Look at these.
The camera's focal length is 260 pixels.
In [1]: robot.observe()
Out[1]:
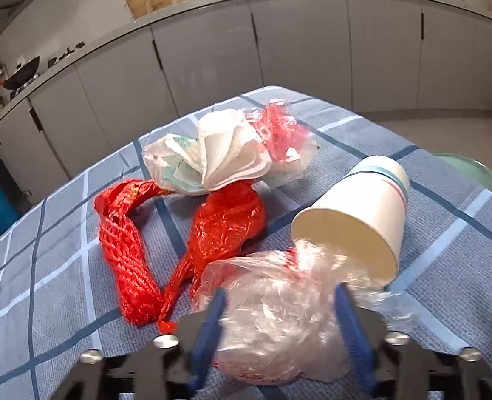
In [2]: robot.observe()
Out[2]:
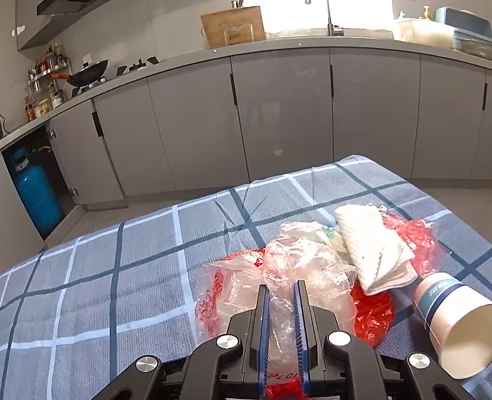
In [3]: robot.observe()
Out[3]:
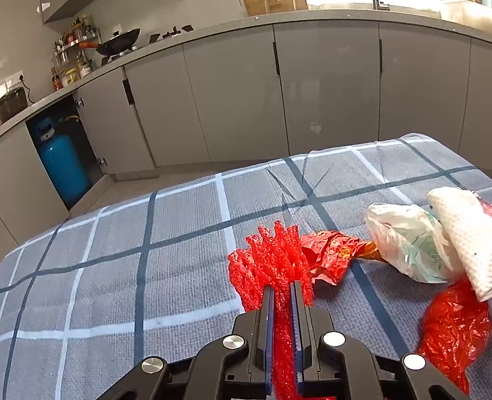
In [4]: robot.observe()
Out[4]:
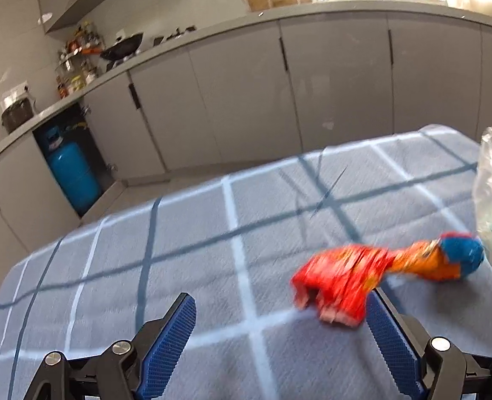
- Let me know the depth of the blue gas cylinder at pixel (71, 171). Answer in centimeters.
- about 141.9 cm
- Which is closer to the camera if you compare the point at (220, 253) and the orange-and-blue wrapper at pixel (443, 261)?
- the orange-and-blue wrapper at pixel (443, 261)
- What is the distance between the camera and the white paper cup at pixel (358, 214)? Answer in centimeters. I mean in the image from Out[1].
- about 13.0 cm
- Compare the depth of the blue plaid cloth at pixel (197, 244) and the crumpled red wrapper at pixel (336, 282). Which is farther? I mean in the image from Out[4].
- the blue plaid cloth
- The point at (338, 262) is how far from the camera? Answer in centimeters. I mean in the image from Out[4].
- about 15.8 cm
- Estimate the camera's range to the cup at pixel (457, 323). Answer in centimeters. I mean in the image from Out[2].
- about 11.5 cm
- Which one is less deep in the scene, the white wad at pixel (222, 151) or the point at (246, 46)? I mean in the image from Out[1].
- the white wad at pixel (222, 151)
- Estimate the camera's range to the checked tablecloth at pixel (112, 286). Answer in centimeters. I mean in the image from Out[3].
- about 25.6 cm
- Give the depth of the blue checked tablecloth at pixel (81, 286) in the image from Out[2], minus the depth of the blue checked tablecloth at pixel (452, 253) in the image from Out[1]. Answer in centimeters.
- 16.9 cm
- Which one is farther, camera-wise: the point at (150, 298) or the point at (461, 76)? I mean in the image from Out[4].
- the point at (461, 76)
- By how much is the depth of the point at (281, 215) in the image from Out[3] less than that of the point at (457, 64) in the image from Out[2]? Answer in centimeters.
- 51.3 cm
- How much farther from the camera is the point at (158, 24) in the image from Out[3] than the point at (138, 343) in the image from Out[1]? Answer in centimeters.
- 133.1 cm
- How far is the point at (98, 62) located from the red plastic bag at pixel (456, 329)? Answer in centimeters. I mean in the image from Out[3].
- about 235.2 cm
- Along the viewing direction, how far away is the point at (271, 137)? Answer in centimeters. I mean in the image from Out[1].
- about 19.0 cm
